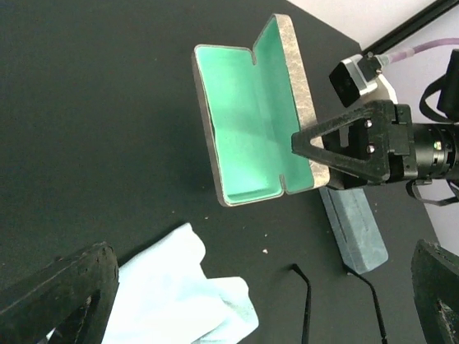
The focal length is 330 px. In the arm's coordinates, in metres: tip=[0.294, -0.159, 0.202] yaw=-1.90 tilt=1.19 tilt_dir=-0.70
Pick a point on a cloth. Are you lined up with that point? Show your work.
Cloth: at (167, 302)
Spot straight below the gripper: (74, 319)
Error right in the image: about 0.062 m
Error up in the image: about 0.018 m
Image right, in the arm's axes = (cos(yaw), sin(yaw)) = (cos(-1.90), sin(-1.90)) = (-0.323, -0.946)
Image up, in the arm's axes = (-sin(yaw), cos(yaw)) = (0.946, -0.323)
Move = error right * image right + error up * image up = 0.062 * (-0.323, -0.946) + 0.018 * (0.946, -0.323) = (-0.003, -0.064) m
New position = tip + move = (0.294, -0.159) + (-0.003, -0.064) = (0.291, -0.223) m
Length of the move = sqrt((-0.003)^2 + (-0.064)^2) = 0.064 m
Lined up (within 0.02 m)? 0.064 >= 0.02, so no
